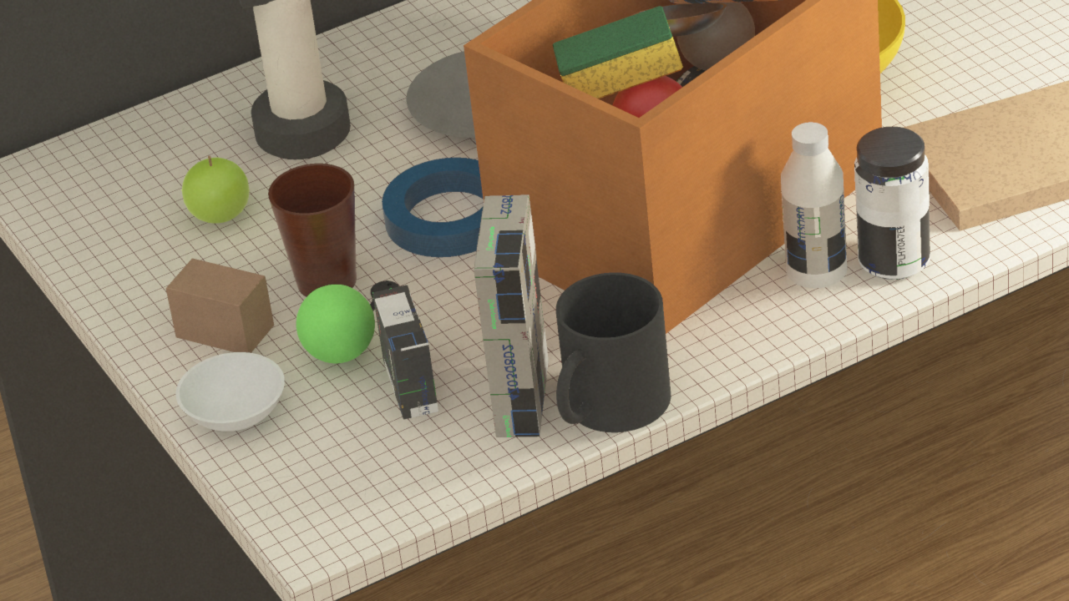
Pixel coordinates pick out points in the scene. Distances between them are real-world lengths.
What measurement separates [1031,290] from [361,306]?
4.515 feet

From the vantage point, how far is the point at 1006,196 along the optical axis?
113.16 inches

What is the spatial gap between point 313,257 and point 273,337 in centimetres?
7.7

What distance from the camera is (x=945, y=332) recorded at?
12.806 ft

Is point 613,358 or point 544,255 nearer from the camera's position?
point 613,358

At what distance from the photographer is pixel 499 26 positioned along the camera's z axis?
2800mm

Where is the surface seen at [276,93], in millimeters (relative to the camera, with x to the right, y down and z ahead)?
(-236, -189, 3033)

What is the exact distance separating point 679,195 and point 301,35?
44.1 cm

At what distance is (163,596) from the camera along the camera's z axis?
350.7 cm

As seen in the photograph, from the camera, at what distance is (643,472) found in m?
3.761

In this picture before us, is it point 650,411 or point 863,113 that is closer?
point 650,411

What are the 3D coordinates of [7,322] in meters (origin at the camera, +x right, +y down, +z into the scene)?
(-0.510, 0.021, 3.216)

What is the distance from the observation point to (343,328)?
277.4 centimetres

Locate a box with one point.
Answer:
(511, 315)

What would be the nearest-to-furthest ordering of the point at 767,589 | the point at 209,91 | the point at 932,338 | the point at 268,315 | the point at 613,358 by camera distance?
the point at 613,358 < the point at 268,315 < the point at 209,91 < the point at 767,589 < the point at 932,338

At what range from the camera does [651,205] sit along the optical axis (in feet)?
8.922

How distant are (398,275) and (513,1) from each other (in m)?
0.432

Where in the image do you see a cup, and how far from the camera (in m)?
(316, 224), 2.823 m

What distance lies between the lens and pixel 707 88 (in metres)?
2.714
